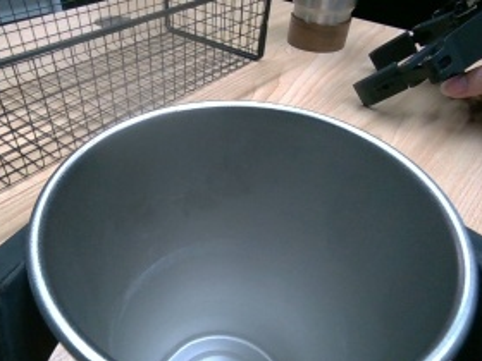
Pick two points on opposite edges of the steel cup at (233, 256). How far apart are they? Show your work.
Real span ≈ 7.3 cm
Opposite edges: (28, 256), (474, 256)
Apparent span = 474 − 28 = 446 px
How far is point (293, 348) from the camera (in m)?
0.132
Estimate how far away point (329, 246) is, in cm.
10.1
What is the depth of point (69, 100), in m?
0.333
